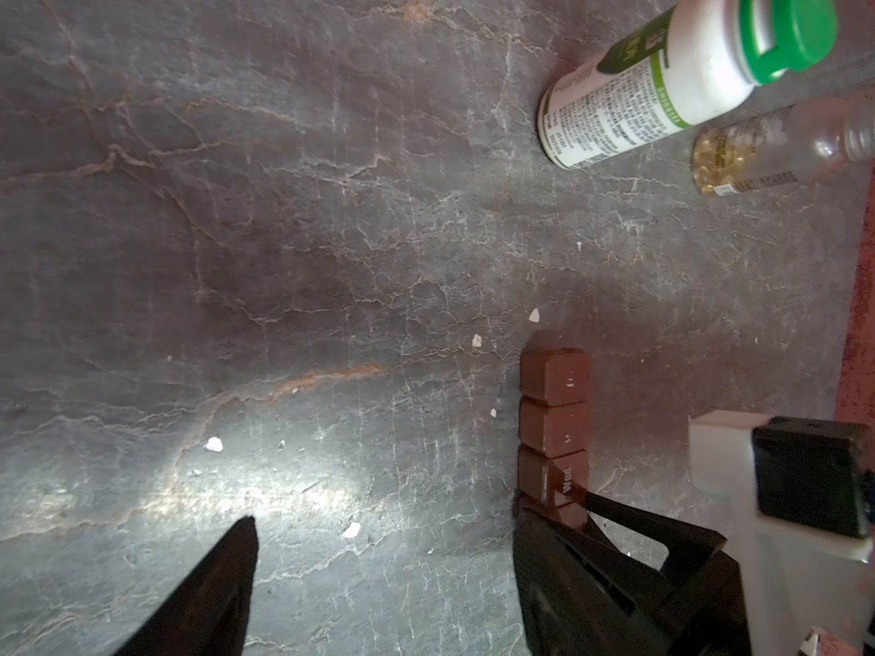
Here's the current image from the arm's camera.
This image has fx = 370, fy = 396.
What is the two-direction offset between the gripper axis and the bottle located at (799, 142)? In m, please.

It's 0.290m to the right and 0.079m up in the gripper's frame.

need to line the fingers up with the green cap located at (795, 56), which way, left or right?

I'd say right.

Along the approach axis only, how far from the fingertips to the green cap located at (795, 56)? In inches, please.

4.2in or so.

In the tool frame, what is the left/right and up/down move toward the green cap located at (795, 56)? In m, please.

It's 0.159m to the right and 0.111m up.

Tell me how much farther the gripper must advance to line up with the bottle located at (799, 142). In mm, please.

The bottle located at (799, 142): 216mm.

